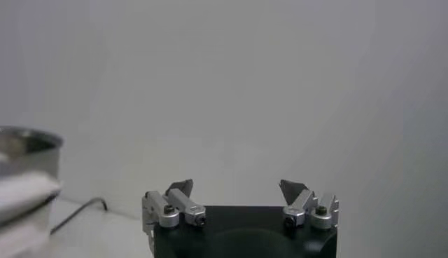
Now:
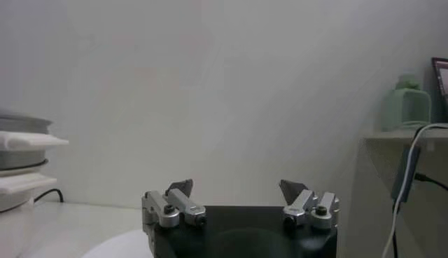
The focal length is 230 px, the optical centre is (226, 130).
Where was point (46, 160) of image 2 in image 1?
[51, 199]
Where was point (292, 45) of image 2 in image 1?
[413, 13]
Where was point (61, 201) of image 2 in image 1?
[106, 211]
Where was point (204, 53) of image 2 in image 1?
[265, 37]
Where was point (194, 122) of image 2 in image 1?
[249, 131]
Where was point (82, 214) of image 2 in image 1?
[119, 234]
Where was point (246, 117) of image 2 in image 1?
[324, 128]
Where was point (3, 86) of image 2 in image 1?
[55, 86]
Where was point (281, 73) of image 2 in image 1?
[387, 61]
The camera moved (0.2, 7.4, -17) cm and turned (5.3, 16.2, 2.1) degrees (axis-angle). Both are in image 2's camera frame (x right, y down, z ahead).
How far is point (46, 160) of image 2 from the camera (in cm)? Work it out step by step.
In image 1: (51, 199)
Lens distortion: small
Corrected for the turn = (51, 199) rotated by (-5.3, -16.2, -2.1) degrees = (-92, 262)
Parallax in x = -92 − 46 = -138 px
Pixels from centre = -92 − 226 = -318 px
Depth = (focal length × move right − pixels from centre × move ahead) ÷ parallax = (230 × 0.2 − (-318) × (-17)) ÷ (-138) = (46 − 5406) ÷ (-138) = -5360 ÷ (-138) = 38.8 cm
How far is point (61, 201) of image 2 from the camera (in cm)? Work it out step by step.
In image 1: (106, 211)
Lens distortion: small
Corrected for the turn = (106, 211) rotated by (-5.3, -16.2, -2.1) degrees = (2, 265)
Parallax in y = 265 − 201 = 64 px
Pixels from centre = 265 − 130 = 135 px
Depth = (focal length × move down − pixels from centre × move ahead) ÷ parallax = (230 × 7.4 − 135 × (-17)) ÷ 64 = (1702 − (-2295)) ÷ 64 = 3997 ÷ 64 = 62.5 cm
